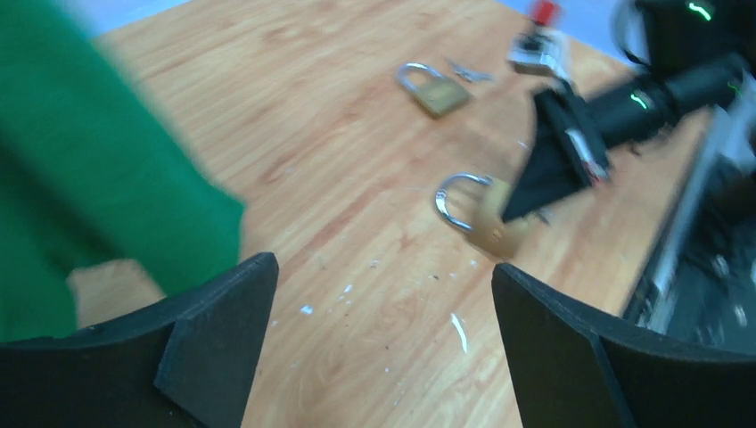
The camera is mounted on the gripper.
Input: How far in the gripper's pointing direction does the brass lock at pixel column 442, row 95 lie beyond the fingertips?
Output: About 35.8 centimetres.
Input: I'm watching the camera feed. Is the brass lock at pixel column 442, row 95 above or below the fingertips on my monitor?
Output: Above.
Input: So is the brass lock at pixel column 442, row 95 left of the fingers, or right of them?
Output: Right.
